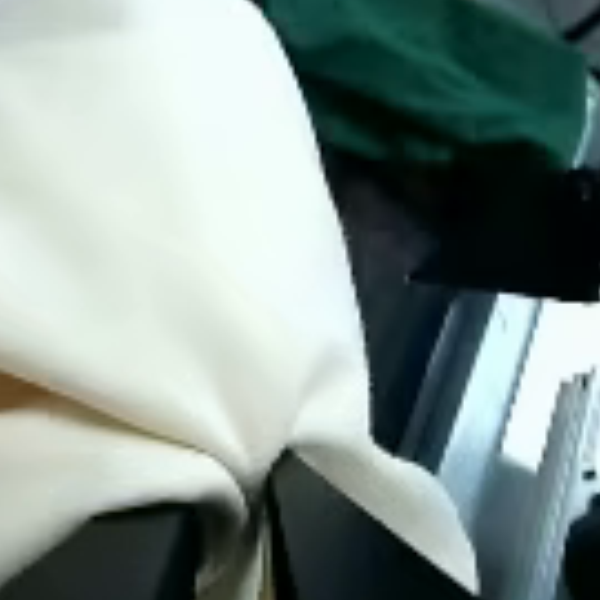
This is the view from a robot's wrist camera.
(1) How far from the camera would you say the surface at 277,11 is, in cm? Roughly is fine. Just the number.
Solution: 73
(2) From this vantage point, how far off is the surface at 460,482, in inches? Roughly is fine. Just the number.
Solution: 28
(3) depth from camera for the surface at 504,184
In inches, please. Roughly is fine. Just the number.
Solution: 32
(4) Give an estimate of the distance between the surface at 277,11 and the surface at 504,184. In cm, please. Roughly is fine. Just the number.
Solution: 22
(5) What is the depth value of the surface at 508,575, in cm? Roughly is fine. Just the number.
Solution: 70
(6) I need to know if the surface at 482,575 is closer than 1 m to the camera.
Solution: Yes
